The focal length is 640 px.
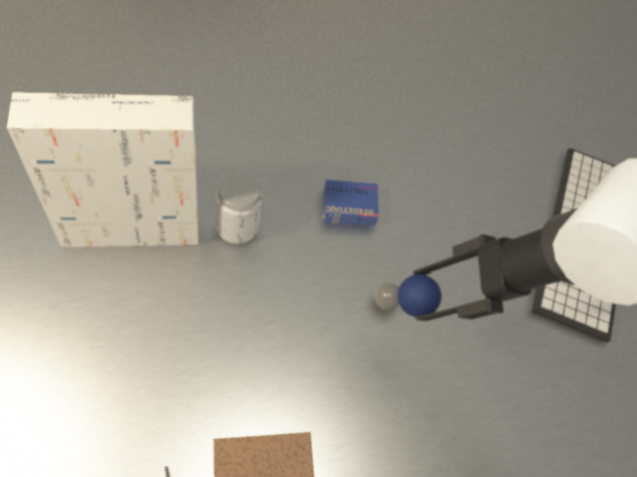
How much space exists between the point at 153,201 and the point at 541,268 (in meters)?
0.517

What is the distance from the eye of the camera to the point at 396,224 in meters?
1.075

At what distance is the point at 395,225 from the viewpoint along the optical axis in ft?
3.522

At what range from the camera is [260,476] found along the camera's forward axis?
0.797 metres

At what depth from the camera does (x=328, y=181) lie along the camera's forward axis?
106.0cm

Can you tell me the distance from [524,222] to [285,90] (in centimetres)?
49.1

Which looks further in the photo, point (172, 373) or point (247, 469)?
point (172, 373)

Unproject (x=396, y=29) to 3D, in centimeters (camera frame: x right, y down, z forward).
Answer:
(15.9, -42.5, 129.6)

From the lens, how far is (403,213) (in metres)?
1.087

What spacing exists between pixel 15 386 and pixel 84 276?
0.179m

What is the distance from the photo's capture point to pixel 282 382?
0.920 m

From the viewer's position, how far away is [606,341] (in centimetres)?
102.0

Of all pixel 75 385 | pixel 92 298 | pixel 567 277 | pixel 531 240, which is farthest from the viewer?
pixel 92 298

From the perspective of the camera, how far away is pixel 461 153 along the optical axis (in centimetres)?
116.8

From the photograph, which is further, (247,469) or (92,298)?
(92,298)

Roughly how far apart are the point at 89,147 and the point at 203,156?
1.090 feet

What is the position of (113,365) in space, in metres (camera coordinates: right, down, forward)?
(-0.287, 0.178, 0.898)
